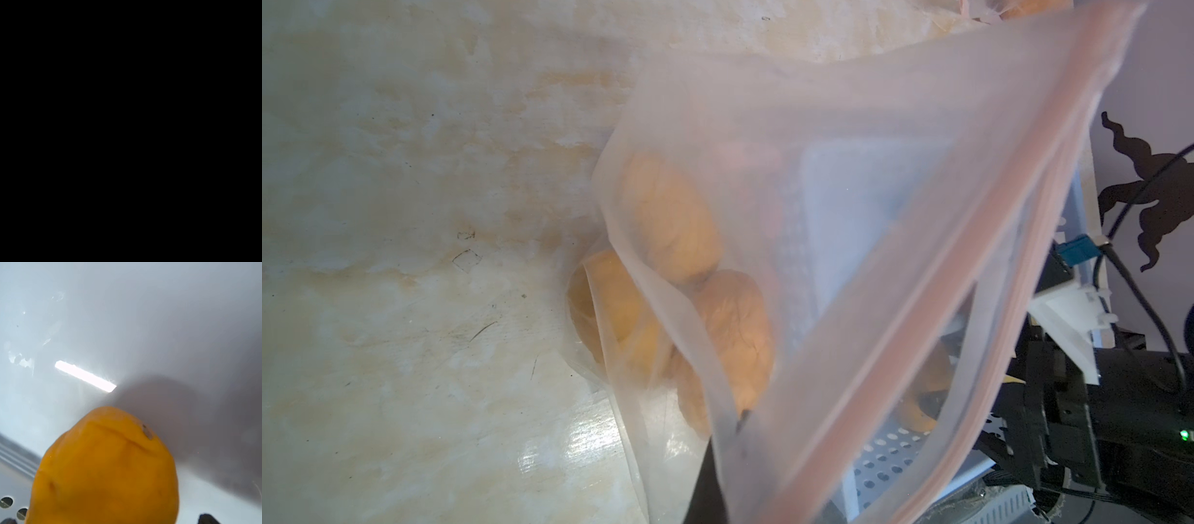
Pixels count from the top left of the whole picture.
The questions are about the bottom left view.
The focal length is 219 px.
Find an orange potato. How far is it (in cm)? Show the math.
Position in the image: (99, 504)
Endpoints: (32, 486), (175, 521)
Size in pixels = √((175 - 32)² + (521 - 486)²) = 147 px
Physical size ≈ 5.8 cm
Depth = focal length × physical size / size in pixels = 219 × 5.8 / 147 = 8.6 cm
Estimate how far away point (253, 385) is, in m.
0.091
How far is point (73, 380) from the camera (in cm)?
12.2
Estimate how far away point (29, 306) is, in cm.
11.8
